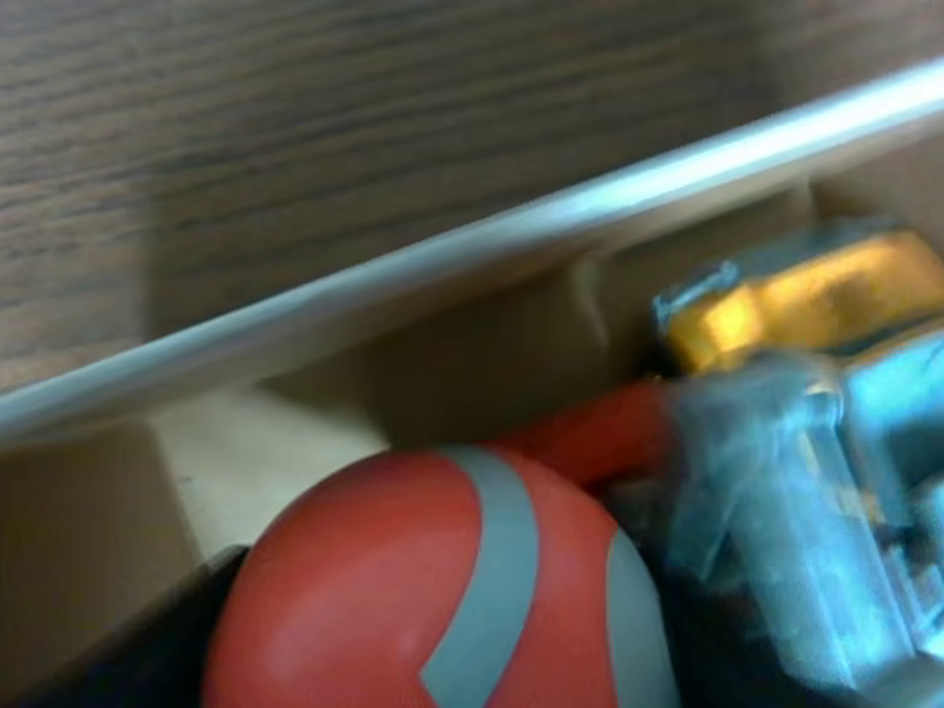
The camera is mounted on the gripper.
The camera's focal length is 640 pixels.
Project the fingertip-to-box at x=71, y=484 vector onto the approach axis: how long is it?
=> Still 5.2 centimeters.
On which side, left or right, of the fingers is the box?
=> Confirmed: left.
